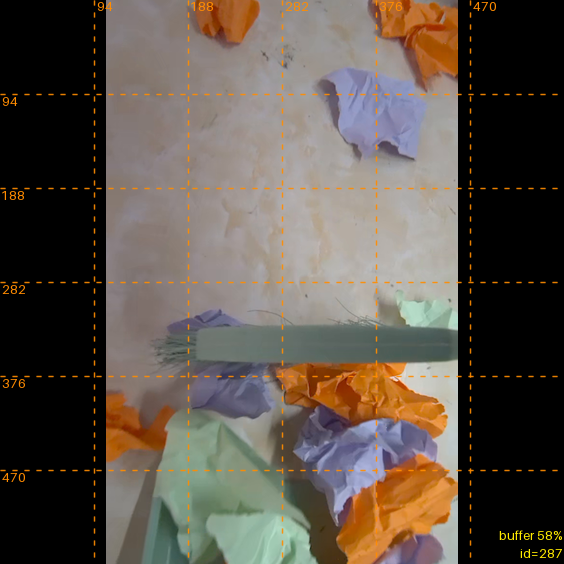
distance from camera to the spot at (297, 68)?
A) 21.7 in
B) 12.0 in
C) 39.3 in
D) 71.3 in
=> B)
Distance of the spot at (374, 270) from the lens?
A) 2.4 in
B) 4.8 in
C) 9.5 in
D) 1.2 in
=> C)
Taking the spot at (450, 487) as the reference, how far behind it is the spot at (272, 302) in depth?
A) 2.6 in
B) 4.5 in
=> A)
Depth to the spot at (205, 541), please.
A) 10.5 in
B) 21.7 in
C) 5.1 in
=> C)
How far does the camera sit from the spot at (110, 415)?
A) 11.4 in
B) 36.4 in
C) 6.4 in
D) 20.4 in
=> C)
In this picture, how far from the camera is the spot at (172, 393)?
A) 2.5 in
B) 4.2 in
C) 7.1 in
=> C)
